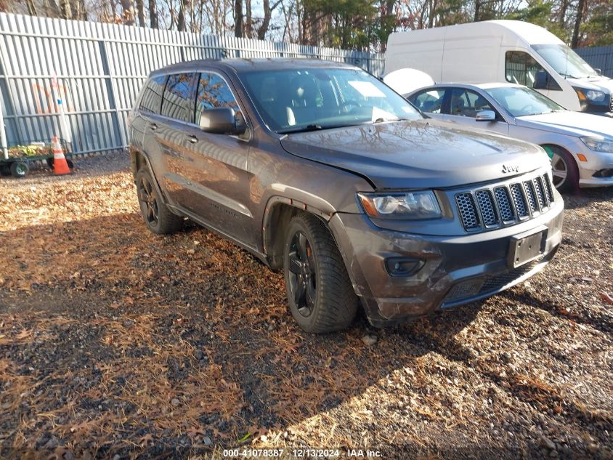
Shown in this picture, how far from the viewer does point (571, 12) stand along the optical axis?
27043mm

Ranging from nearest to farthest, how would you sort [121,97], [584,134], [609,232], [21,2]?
[609,232] → [584,134] → [121,97] → [21,2]

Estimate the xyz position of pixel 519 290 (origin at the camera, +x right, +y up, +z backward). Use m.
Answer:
(1.68, -0.47, -3.76)

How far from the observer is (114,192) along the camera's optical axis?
7.80 meters

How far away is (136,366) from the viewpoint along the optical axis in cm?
293

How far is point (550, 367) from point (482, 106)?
5547 millimetres

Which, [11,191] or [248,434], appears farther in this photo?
[11,191]

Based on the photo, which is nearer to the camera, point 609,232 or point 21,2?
point 609,232

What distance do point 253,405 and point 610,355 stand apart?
2171 millimetres

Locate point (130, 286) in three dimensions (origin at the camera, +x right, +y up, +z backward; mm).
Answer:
(-1516, -487, -4108)

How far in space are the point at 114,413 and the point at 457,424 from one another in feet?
5.84

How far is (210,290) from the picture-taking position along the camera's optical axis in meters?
4.00

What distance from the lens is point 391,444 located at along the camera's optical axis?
7.51 feet

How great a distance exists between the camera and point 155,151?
4.92 meters

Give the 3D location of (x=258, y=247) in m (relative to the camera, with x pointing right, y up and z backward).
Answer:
(-0.36, -0.13, -3.52)

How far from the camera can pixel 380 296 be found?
2.65 meters

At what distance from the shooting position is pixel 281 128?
136 inches

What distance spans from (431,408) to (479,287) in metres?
0.73

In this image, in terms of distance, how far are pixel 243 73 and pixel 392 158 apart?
5.55 ft

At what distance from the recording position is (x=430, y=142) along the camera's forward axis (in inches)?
125

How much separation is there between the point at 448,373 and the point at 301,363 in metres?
0.87

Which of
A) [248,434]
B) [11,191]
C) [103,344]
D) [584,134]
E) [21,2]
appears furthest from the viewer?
[21,2]

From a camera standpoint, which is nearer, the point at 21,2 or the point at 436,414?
the point at 436,414
